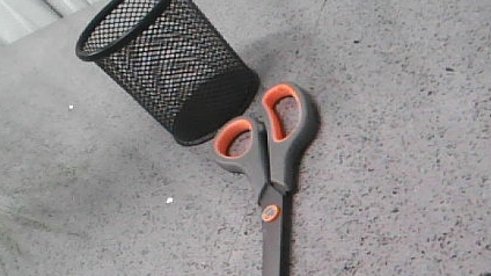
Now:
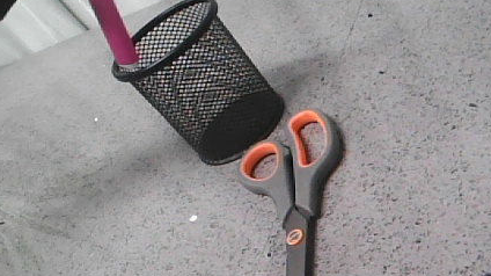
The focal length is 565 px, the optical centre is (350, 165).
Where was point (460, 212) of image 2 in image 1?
[437, 179]
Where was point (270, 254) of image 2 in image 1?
[246, 232]
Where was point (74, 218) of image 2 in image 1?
[50, 208]
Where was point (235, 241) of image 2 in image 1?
[211, 221]
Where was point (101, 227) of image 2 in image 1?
[77, 215]
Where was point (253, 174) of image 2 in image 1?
[227, 152]
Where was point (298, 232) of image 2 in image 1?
[273, 208]
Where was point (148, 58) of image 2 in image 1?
[114, 37]
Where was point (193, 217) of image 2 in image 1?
[169, 199]
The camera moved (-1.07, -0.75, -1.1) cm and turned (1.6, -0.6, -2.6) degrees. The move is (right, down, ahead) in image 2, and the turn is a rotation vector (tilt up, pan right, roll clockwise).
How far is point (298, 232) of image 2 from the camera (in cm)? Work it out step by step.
Same point in image 1: (273, 208)
Lens distortion: small
Corrected for the turn = (273, 208) rotated by (-1.6, 0.6, 2.6) degrees = (277, 220)
Disparity in x = 277 - 298 = -21 px
Pixels from centre = 277 - 350 = -73 px
Depth = (focal length * move right - pixels from centre * move ahead) / disparity = (565 * (-1.07) - (-73) * (-1.1)) / (-21) = (-604.55 - 80.3) / (-21) = -684.85 / (-21) = 32.6 cm
